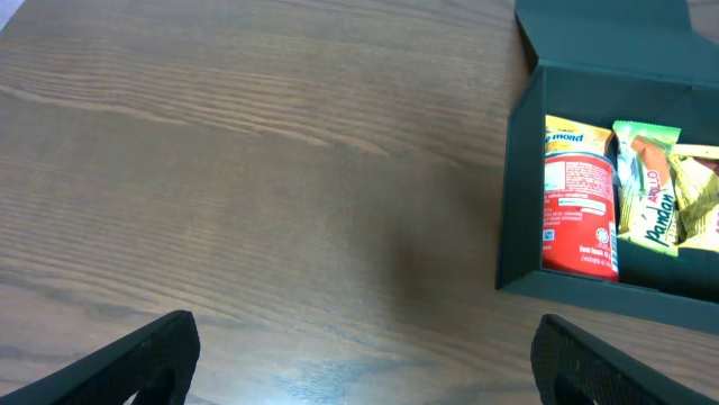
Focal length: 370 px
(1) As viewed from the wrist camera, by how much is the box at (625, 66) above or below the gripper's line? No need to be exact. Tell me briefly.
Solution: Nudge it 4 centimetres up.
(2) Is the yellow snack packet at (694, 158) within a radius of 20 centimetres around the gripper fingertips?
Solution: No
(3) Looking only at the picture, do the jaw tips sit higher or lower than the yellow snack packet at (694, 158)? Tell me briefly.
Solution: The jaw tips are lower in the picture.
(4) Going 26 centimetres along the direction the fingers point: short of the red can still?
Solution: No
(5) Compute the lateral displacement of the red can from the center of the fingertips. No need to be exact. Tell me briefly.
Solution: 16 centimetres to the right, more or less.
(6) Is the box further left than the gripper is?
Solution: No
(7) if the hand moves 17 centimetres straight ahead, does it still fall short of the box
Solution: Yes
